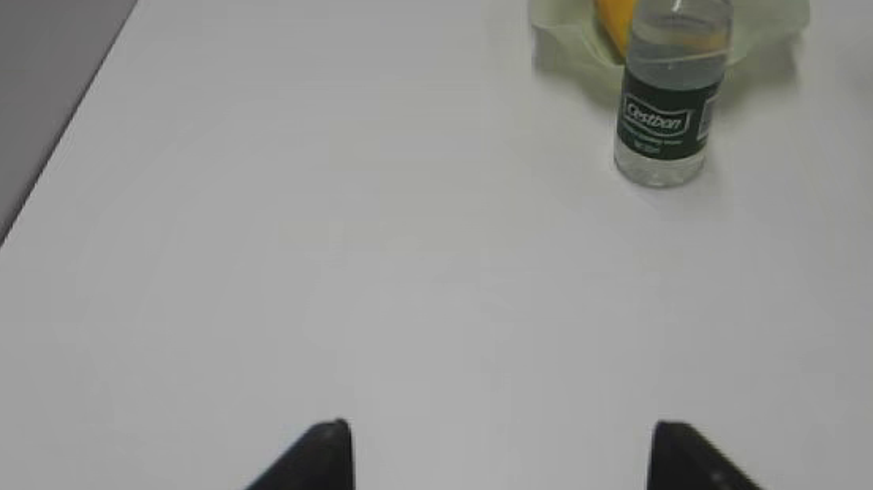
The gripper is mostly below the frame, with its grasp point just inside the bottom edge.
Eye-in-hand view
does the tool need to go right to center on the bottle @ <679, 40> Yes
How far forward along the gripper's pointing direction does the bottle @ <679, 40> sit relative to the gripper's fingertips, in mm? 345
